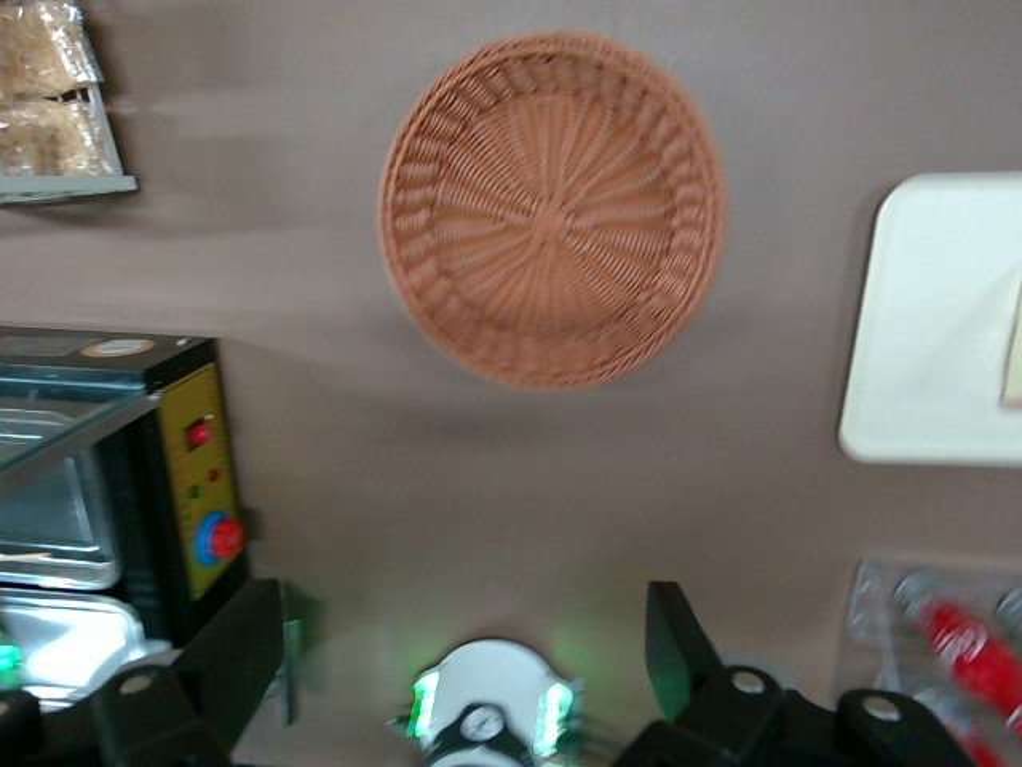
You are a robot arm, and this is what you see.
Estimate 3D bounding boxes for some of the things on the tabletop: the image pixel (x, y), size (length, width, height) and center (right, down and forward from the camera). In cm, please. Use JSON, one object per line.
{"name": "round wicker basket", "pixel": [551, 216], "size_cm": [28.3, 27.9, 5.9], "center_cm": [3.3, -14.1, 54.8]}

